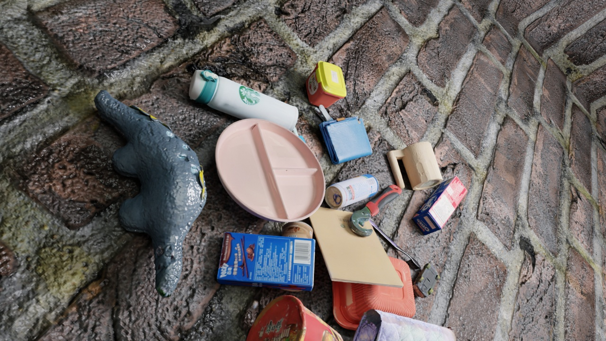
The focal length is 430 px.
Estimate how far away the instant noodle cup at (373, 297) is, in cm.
85.4
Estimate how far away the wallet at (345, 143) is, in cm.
103.6
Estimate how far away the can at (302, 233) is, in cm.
78.8
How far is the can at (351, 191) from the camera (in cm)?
95.1
